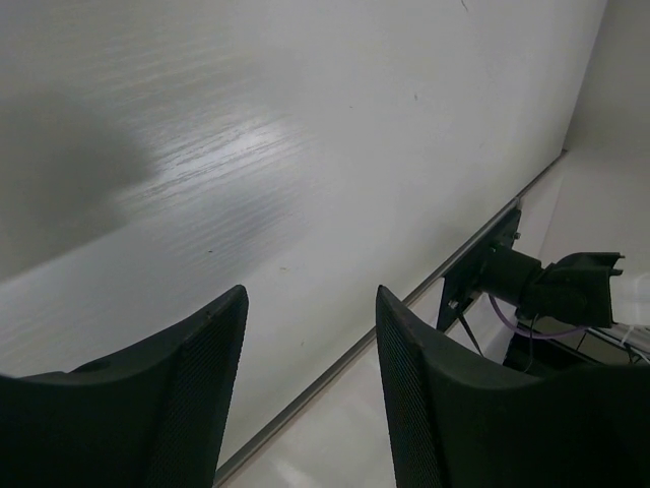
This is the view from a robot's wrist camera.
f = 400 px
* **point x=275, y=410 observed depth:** 297 millimeters
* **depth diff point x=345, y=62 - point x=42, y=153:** 83 millimeters
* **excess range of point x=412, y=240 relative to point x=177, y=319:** 158 millimeters
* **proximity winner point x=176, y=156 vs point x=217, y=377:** point x=217, y=377
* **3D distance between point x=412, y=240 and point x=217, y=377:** 269 millimeters
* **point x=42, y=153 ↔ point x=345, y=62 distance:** 149 millimeters
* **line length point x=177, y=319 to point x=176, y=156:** 81 millimeters
